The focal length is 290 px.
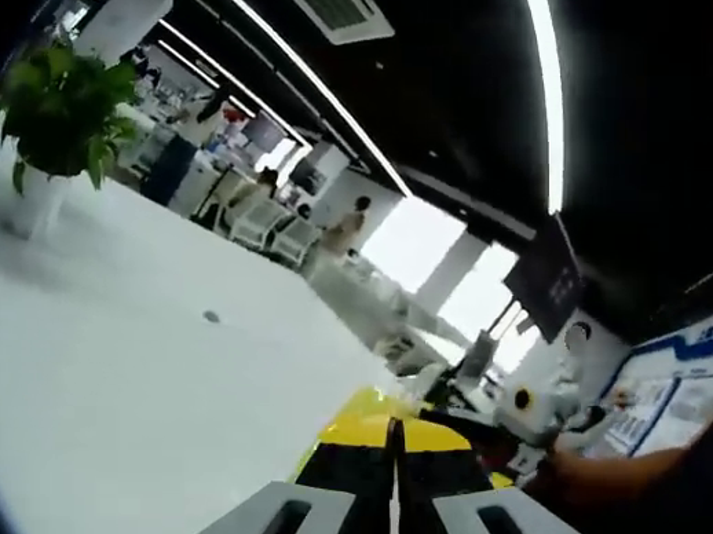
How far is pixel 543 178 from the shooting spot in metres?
2.662

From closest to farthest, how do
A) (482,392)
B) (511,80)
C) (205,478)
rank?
1. (205,478)
2. (482,392)
3. (511,80)

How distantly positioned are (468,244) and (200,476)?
17.158ft

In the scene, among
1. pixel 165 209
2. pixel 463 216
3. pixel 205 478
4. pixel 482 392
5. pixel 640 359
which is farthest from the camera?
pixel 463 216

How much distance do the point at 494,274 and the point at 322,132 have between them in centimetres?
467.7

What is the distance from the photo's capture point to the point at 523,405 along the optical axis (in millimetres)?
249

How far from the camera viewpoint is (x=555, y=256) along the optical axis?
92.7 cm

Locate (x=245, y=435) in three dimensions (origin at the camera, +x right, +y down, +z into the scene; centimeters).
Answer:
(-16.7, 23.4, 34.5)

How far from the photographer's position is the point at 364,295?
1.345m

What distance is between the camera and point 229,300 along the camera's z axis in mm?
691

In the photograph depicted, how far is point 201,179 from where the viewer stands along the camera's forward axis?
2667mm

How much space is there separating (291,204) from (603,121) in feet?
12.073

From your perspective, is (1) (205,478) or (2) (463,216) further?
(2) (463,216)

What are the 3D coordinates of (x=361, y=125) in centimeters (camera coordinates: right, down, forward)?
(1.8, -222.1, 422.9)

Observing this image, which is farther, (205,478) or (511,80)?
(511,80)

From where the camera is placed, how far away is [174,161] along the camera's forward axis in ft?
6.916

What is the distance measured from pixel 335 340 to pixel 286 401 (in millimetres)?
471

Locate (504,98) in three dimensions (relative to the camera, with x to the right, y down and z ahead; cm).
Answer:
(127.0, -156.0, 206.8)

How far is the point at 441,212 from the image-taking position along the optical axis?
5.391 m

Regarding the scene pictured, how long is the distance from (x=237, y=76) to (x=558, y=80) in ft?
20.969

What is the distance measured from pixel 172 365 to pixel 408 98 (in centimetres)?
358.2

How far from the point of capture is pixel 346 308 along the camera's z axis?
1337mm

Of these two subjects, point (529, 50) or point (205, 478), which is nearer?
point (205, 478)
